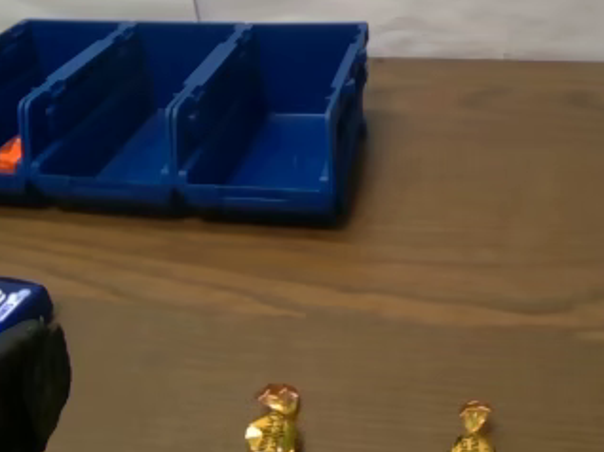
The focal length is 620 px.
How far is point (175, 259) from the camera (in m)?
0.374
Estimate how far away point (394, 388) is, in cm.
29.0
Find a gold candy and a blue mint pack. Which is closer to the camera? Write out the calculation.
Gold candy: at (272, 435), depth ≈ 26.0 cm
Blue mint pack: at (10, 301), depth ≈ 31.5 cm
Compare the depths: 26.0 < 31.5
Answer: gold candy
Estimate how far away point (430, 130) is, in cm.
49.3
